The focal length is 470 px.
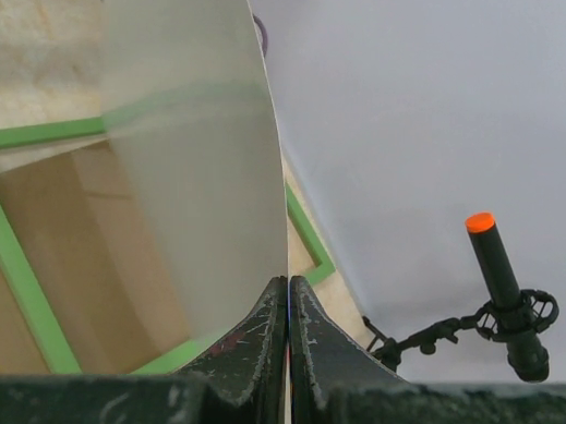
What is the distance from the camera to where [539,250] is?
1.985 feet

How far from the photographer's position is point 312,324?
0.327ft

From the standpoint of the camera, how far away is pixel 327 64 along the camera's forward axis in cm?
77.9

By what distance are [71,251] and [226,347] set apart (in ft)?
1.72

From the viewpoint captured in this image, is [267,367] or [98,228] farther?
[98,228]

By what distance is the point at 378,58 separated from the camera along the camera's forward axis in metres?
0.71

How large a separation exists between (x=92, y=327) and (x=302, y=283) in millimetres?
473

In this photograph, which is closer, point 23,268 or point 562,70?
point 23,268

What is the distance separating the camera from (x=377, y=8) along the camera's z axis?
0.70m

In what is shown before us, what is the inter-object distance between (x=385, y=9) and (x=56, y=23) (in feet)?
1.56

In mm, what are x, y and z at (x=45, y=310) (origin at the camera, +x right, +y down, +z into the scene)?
(-255, 106, 511)

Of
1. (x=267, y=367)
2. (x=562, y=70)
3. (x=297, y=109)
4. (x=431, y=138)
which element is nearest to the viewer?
(x=267, y=367)

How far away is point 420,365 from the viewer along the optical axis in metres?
0.76

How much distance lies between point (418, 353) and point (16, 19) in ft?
2.53

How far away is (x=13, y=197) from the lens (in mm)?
544

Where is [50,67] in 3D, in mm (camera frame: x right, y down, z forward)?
(-314, -196, 649)

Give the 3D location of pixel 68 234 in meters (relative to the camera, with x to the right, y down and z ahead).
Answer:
(-0.252, 0.027, 0.563)

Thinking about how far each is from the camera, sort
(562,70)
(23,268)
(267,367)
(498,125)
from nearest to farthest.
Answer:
(267,367) < (23,268) < (562,70) < (498,125)

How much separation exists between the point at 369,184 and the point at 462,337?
0.911ft

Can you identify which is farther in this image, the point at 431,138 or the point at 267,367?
the point at 431,138

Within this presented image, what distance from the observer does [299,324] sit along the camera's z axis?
0.10m

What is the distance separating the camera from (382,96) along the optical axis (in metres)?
0.72

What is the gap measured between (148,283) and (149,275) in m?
0.01
